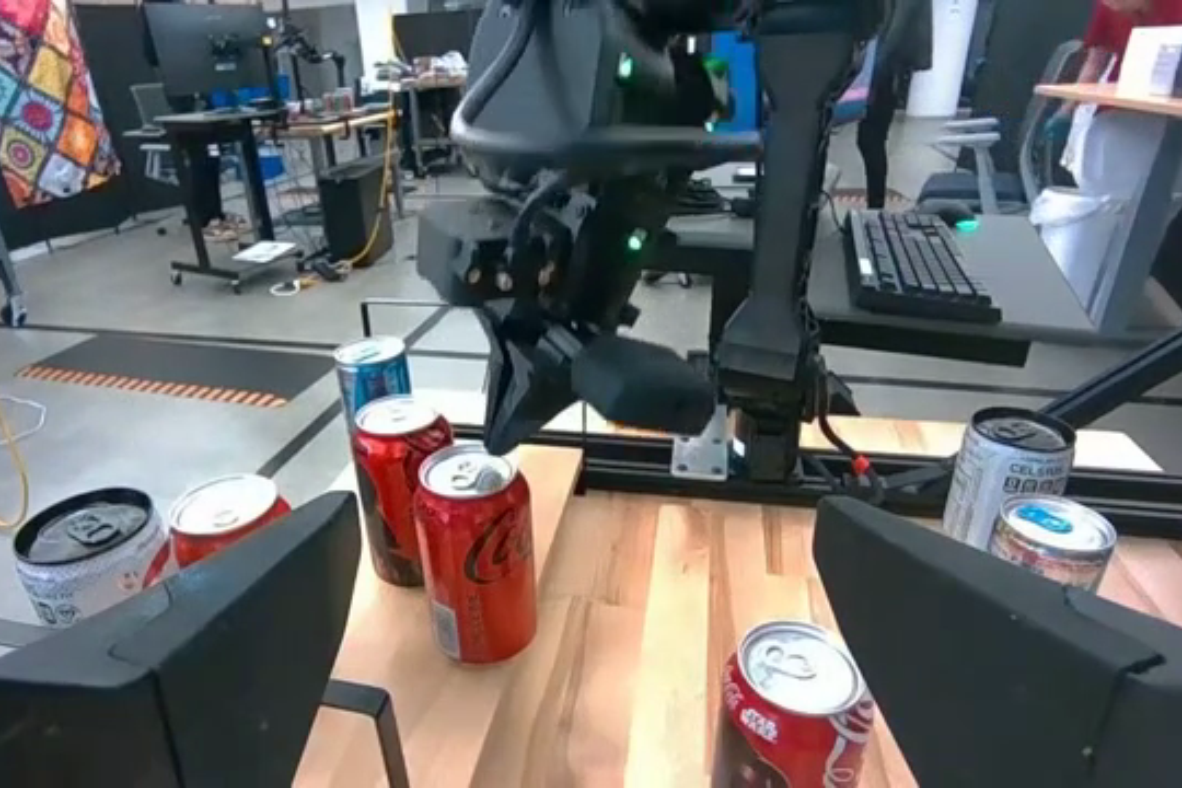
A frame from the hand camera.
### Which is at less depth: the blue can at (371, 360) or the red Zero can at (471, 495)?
The red Zero can is closer to the camera.

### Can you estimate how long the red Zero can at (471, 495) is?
It's about 12.8 centimeters long.

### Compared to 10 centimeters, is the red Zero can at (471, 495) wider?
no

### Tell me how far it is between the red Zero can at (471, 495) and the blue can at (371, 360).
About 17.3 centimeters apart.

